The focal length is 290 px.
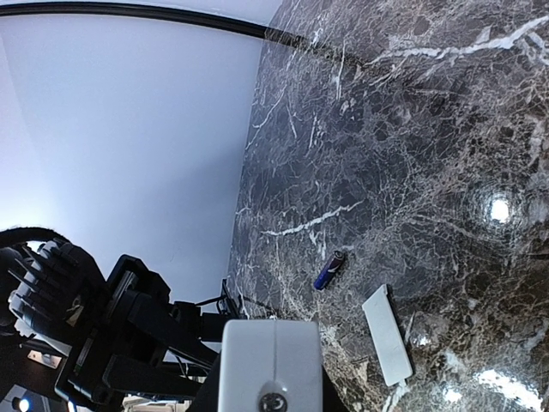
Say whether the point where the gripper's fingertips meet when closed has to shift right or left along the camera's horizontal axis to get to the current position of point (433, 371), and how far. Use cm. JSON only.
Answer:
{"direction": "right", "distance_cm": 8.7}

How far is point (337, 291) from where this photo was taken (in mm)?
231

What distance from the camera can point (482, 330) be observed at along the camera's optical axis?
0.10 meters

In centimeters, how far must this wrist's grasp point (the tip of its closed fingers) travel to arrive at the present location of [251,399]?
3.5

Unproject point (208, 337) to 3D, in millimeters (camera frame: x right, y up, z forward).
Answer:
(-116, -261, 540)

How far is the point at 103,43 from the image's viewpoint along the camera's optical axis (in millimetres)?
659

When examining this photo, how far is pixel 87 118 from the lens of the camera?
66.3 centimetres

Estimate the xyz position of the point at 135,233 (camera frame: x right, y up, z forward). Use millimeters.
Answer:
(-339, -69, 714)

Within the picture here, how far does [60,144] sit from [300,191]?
684 mm

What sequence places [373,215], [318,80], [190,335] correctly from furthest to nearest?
[318,80] → [373,215] → [190,335]

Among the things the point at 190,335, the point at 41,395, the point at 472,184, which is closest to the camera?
the point at 472,184

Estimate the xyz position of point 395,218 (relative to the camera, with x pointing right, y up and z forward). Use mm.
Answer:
(83, -8, 177)

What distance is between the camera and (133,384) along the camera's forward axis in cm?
12.3

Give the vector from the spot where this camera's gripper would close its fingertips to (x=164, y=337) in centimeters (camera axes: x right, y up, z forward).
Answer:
(-5.6, -2.0, 5.1)

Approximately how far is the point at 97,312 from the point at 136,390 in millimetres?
50

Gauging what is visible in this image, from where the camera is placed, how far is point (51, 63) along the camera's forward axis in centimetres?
62.0

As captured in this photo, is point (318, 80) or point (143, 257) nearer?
point (318, 80)

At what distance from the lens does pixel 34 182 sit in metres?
0.63

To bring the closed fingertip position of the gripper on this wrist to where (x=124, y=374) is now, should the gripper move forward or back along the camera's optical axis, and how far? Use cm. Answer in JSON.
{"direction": "forward", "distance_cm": 3.1}

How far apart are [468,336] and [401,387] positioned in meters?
0.06

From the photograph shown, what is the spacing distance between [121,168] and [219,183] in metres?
0.26

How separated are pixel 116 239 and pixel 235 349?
747mm

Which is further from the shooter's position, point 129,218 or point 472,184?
point 129,218

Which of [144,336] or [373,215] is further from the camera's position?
[373,215]

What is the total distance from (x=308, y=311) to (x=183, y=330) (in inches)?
6.09

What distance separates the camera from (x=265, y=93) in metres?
0.59

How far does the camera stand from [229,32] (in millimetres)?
754
